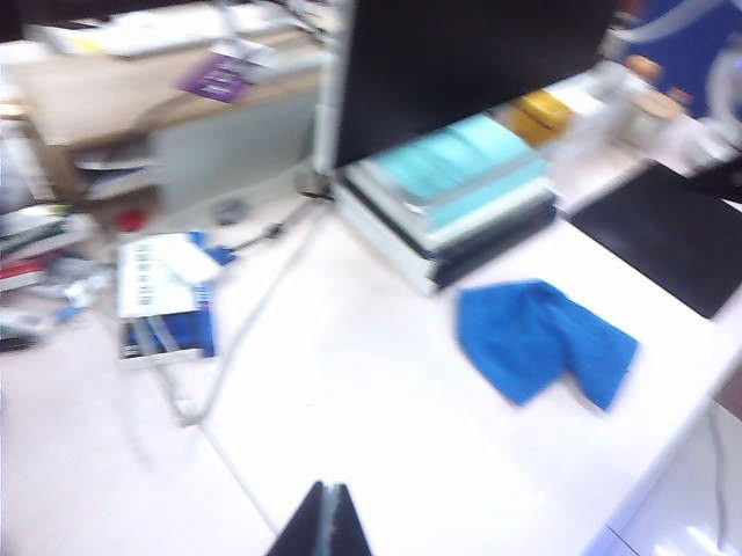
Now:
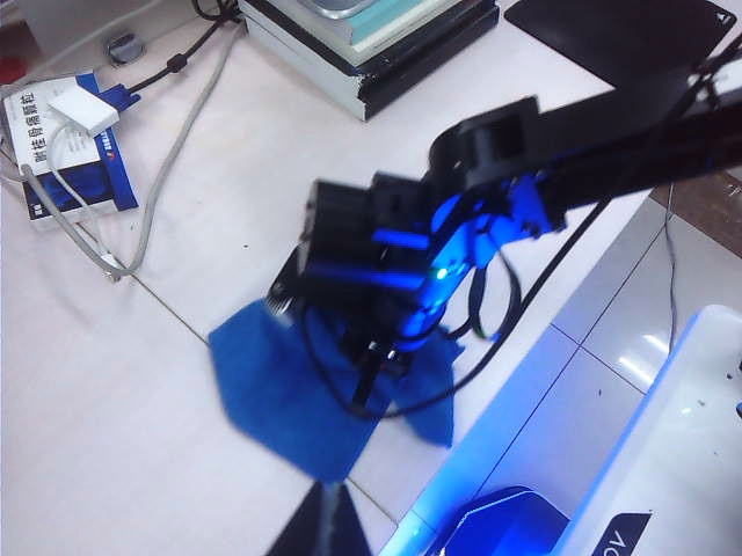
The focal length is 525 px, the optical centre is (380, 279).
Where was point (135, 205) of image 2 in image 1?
[214, 354]
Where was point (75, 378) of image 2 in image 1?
[128, 524]
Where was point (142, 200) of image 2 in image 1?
[221, 351]
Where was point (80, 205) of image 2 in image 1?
[166, 350]
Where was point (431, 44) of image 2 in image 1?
[497, 236]
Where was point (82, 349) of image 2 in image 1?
[140, 494]
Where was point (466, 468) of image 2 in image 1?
out of view
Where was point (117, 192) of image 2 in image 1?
[202, 341]
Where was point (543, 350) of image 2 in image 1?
hidden
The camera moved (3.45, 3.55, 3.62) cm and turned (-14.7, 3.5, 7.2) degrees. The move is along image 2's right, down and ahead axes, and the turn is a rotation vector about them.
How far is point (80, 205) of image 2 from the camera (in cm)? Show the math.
In image 1: (166, 350)
Lens distortion: small
Without the rotation = (166, 350) rotated by (14.7, -3.5, -7.2) degrees = (132, 244)
Parallax in x = 132 - 80 = 52 px
Pixels from centre = 132 - 380 = -248 px
Depth = (focal length * move right - pixels from centre * move ahead) / parallax = (525 * 3.45 - (-248) * 3.62) / 52 = (1811.25 - (-897.76)) / 52 = 2709.01 / 52 = 52.1 cm
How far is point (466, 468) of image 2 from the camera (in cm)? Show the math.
In image 1: out of view, so can't triangulate
Estimated depth ~ 125.8 cm
